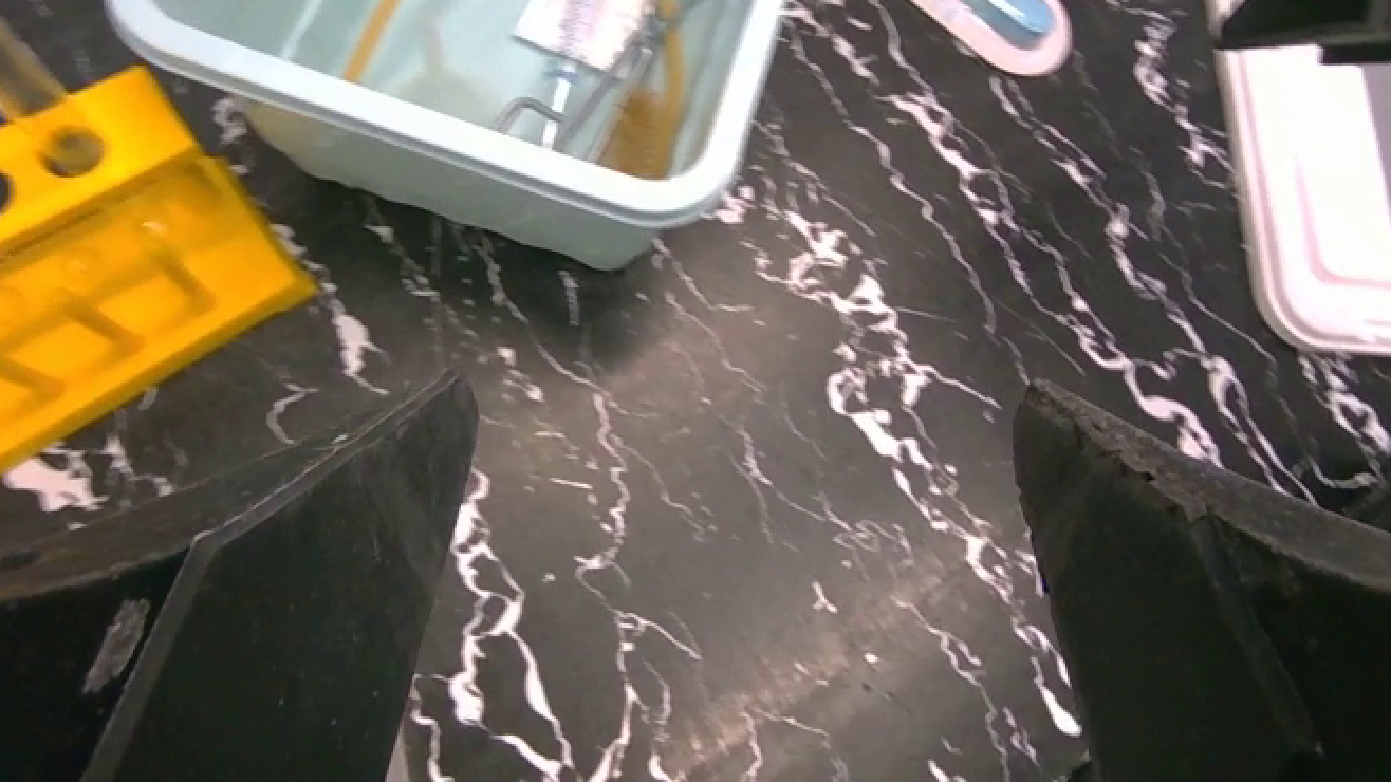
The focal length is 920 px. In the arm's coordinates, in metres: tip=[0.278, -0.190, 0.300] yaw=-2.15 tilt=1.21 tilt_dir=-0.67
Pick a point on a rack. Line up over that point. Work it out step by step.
Rack: at (41, 275)
Spot straight below the gripper: (597, 517)
Offset right in the image: about -0.218 m
Offset up in the image: about 0.082 m
Image right, in the arm's axes = (cos(yaw), sin(yaw)) = (cos(-2.15), sin(-2.15)) = (-0.547, -0.837)
Image up, in the arm's axes = (-sin(yaw), cos(yaw)) = (0.837, -0.547)
Move = offset right * image right + offset up * image up = -0.218 * (-0.547, -0.837) + 0.082 * (0.837, -0.547) = (0.188, 0.138) m
Goal = tip + move = (0.278, -0.190) + (0.188, 0.138) = (0.466, -0.052) m
Length of the move = sqrt(0.188^2 + 0.138^2) = 0.233 m
Lined up before the move (within 0.02 m)? 0.233 >= 0.02, so no
